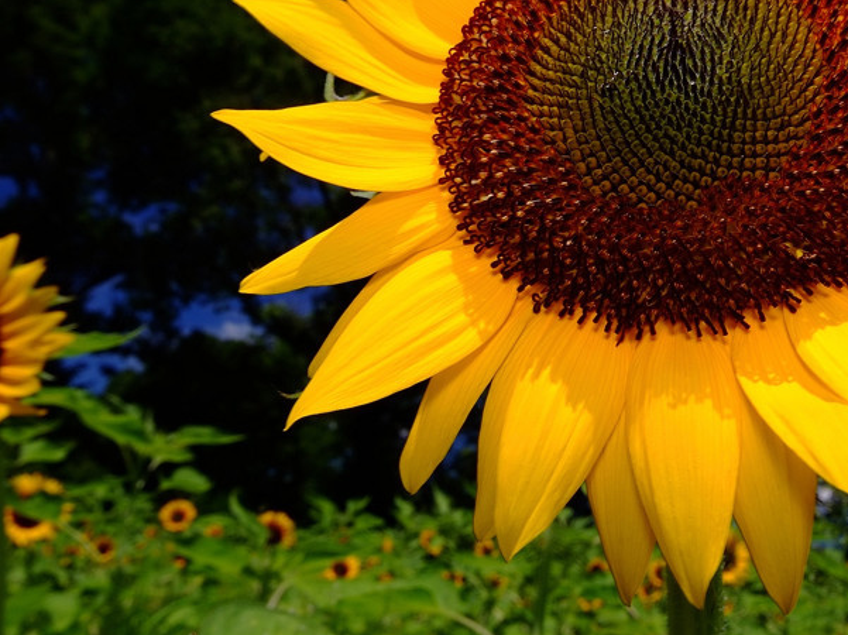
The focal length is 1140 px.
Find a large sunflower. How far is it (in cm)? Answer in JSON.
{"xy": [693, 165], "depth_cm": 23.7}
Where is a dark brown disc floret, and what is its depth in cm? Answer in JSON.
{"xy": [679, 120], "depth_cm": 24.0}
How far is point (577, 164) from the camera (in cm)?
24.5
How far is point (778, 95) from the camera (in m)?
0.240
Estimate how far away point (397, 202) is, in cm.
24.8
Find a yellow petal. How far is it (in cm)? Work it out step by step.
Pixel: (685, 449)
Edges: (673, 330), (696, 606)
Apparent size = √((696 - 673)² + (606 - 330)²) = 277 px
Real size ≈ 5.1 cm
Distance = focal length · real size / apparent size = 1140 · 5.1 / 277 = 21.0 cm
